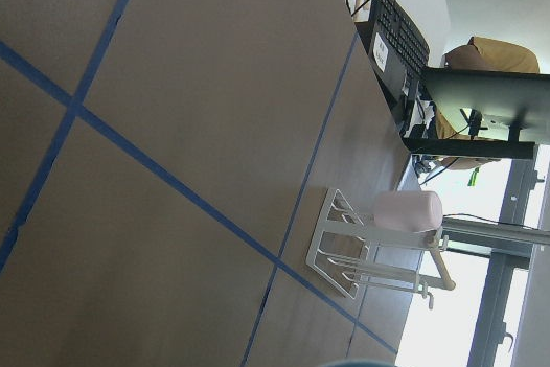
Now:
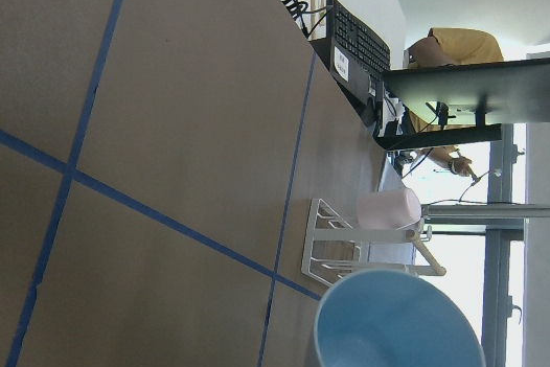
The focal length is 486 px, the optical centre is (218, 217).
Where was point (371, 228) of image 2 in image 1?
[387, 228]
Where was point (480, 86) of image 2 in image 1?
[520, 98]
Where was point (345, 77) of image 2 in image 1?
[382, 68]
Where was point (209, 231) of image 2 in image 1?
[217, 202]
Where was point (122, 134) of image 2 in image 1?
[139, 76]
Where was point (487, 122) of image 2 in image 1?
[520, 139]
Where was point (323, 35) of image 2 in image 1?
[366, 19]
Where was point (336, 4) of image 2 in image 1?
out of view
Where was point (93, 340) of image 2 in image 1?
[74, 297]
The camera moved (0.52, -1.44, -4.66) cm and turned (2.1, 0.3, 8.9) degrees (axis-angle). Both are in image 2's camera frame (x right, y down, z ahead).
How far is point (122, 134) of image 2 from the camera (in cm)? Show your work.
Same point in image 1: (139, 76)
Lens distortion: small
With the camera's turn undone = (139, 76) rotated by (-2.1, -0.3, -8.9) degrees = (118, 109)
Parallax in y = 109 - 134 = -25 px
Pixels from centre = 109 - 217 = -108 px
Depth = (focal length · move down - pixels from centre · move ahead) / parallax = (486 · (-1.44) - (-108) · (-4.66)) / (-25) = (-699.84 - 503.28) / (-25) = -1203.12 / (-25) = 48.1 cm
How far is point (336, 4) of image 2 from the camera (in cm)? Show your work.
Same point in image 1: out of view, so can't triangulate
Depth ≈ 113.9 cm
